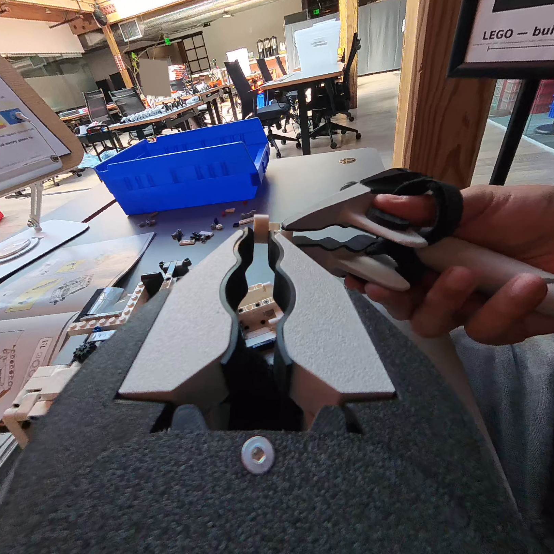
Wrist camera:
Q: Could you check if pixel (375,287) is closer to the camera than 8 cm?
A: no
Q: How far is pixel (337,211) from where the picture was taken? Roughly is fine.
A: About 16 cm.
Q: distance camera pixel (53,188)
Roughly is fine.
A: 387 cm from the camera.
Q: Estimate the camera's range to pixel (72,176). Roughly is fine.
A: Roughly 433 cm from the viewpoint.
